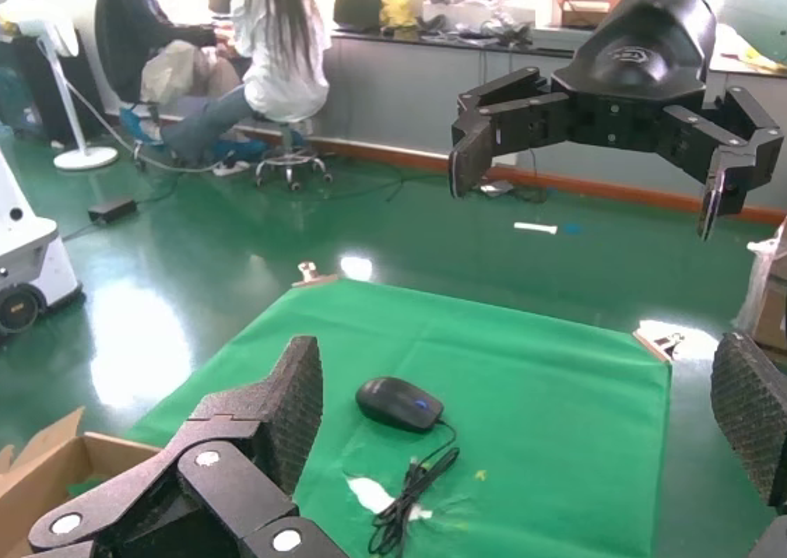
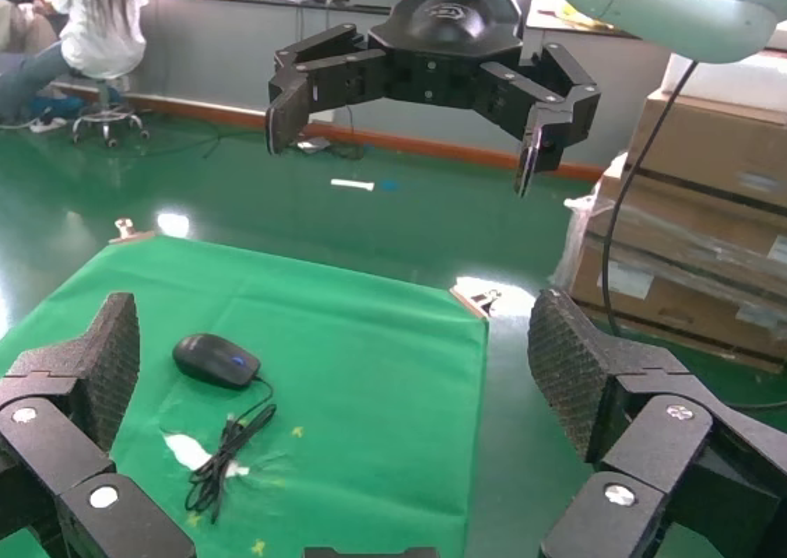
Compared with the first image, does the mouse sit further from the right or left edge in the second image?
right
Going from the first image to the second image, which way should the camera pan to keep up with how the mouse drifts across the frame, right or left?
left
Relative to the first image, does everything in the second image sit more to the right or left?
left
